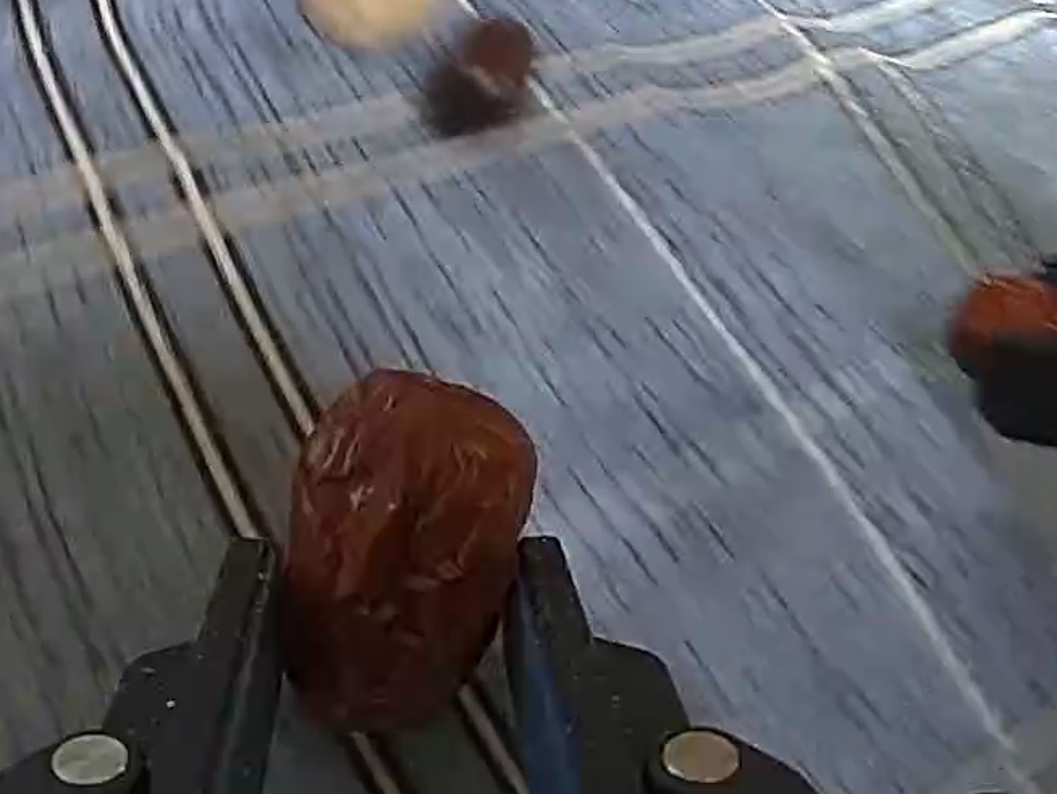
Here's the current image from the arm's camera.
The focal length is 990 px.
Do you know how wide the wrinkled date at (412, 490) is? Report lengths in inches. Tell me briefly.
Around 1.0 inches across.
